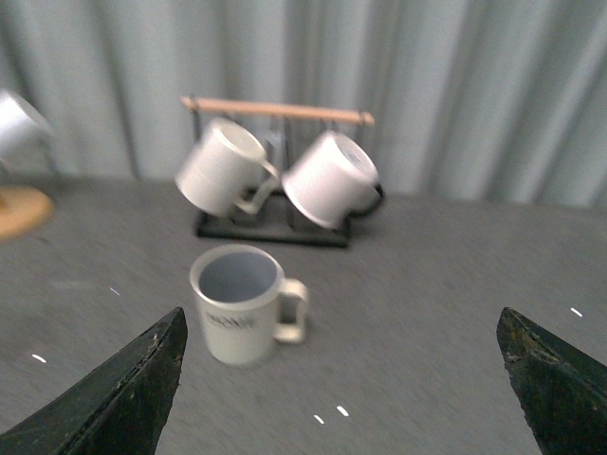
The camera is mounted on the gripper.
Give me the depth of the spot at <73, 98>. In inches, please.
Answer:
22.6 inches
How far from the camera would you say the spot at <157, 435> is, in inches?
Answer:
3.3 inches
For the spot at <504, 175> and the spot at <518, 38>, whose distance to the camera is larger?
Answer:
the spot at <504, 175>
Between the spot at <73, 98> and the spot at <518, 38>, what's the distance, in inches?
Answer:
26.3 inches
